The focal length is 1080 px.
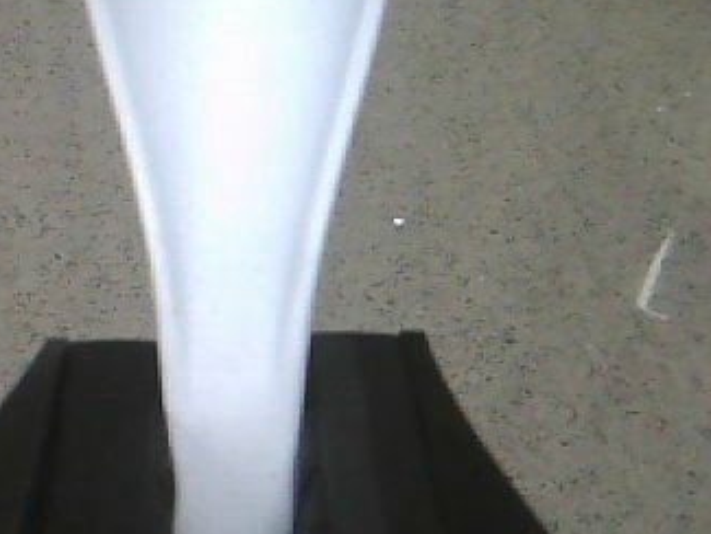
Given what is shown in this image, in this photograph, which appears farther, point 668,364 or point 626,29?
point 626,29

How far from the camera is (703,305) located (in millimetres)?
563

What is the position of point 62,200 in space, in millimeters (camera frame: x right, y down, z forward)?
(-157, -35, 569)

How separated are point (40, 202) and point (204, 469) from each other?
49.8 cm

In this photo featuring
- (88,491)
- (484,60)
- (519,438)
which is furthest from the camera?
(484,60)

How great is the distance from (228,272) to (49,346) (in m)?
0.022

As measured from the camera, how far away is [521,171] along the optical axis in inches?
23.93

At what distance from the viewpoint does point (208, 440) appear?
97 mm

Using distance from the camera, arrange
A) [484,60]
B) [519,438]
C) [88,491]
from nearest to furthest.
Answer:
[88,491] → [519,438] → [484,60]

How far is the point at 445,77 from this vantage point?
649 millimetres

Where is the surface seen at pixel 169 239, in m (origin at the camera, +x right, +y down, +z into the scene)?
(-0.017, -0.002, 0.097)

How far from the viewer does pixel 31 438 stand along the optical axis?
0.091 metres

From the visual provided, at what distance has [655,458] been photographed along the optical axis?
51.1 cm

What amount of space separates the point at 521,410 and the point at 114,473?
439mm

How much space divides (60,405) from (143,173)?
23mm

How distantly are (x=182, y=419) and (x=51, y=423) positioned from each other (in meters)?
0.012

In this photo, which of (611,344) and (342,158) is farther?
(611,344)

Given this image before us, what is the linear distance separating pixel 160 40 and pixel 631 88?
590mm

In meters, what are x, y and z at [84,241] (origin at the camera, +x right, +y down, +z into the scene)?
(-0.141, -0.012, 0.553)

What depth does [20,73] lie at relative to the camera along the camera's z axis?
623 mm

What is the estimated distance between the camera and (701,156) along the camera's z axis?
24.63 inches

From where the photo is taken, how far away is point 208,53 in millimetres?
100
